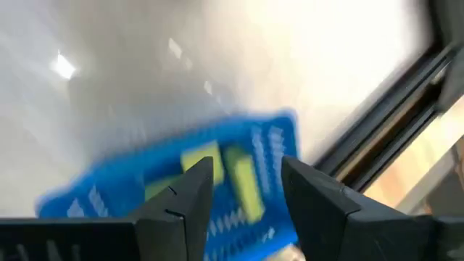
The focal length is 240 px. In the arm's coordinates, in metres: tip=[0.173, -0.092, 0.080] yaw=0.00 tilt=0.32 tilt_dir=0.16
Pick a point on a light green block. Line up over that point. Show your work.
Light green block: at (239, 160)
Going straight down, the gripper lands at: (226, 138)
Offset right in the picture ≈ 0.018 m
Offset up in the picture ≈ -0.030 m
Picture right, in the arm's axes = (cos(yaw), sin(yaw)) = (cos(0.00), sin(0.00)) = (1.000, 0.000)
Picture up, in the arm's axes = (-sin(yaw), cos(yaw)) = (0.000, 1.000)
Move = offset right × picture right + offset up × picture up = 0.018 × (1.000, 0.000) + (-0.030) × (0.000, 1.000) = (0.018, -0.030) m
Goal = tip + move = (0.173, -0.092) + (0.018, -0.030) = (0.191, -0.122) m
Distance to move = √(0.018² + (-0.030)²) = 0.035 m
Already lined up (within 0.02 m)? 0.035 ≥ 0.02, so no
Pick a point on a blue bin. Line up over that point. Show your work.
Blue bin: at (105, 194)
Going straight down, the gripper lands at: (226, 138)
Offset right in the picture ≈ -0.084 m
Offset up in the picture ≈ -0.053 m
Picture right, in the arm's axes = (cos(yaw), sin(yaw)) = (cos(0.00), sin(0.00)) = (1.000, 0.000)
Picture up, in the arm's axes = (-sin(yaw), cos(yaw)) = (0.000, 1.000)
Move = offset right × picture right + offset up × picture up = -0.084 × (1.000, 0.000) + (-0.053) × (0.000, 1.000) = (-0.084, -0.053) m
Goal = tip + move = (0.173, -0.092) + (-0.084, -0.053) = (0.089, -0.145) m
Distance to move = √((-0.084)² + (-0.053)²) = 0.099 m
Already lined up (within 0.02 m)? 0.099 ≥ 0.02, so no
